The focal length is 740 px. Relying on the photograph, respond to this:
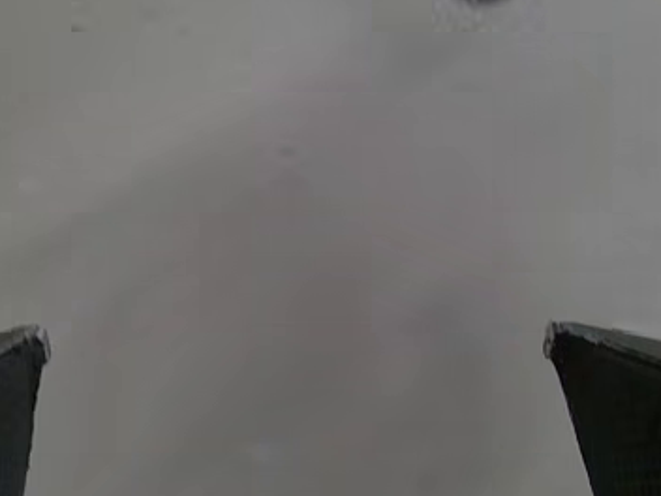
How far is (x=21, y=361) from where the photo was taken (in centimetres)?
8.7

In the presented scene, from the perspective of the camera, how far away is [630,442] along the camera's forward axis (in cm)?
8.5

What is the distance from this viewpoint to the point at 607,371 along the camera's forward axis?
0.09 metres

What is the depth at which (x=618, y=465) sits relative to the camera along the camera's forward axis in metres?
0.09

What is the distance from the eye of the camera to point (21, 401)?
0.09 meters

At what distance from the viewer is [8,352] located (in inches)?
3.24
